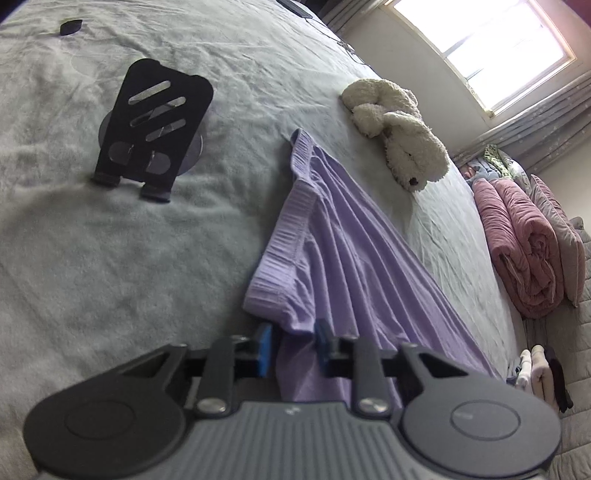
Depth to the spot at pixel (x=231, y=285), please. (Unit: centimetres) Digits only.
16.8
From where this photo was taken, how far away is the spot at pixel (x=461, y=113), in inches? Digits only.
71.7
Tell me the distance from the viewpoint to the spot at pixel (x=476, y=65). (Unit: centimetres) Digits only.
158.8
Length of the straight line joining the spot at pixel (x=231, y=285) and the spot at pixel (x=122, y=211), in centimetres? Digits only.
8.3
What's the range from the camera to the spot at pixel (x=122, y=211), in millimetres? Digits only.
141
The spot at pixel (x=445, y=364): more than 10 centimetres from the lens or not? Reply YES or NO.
NO
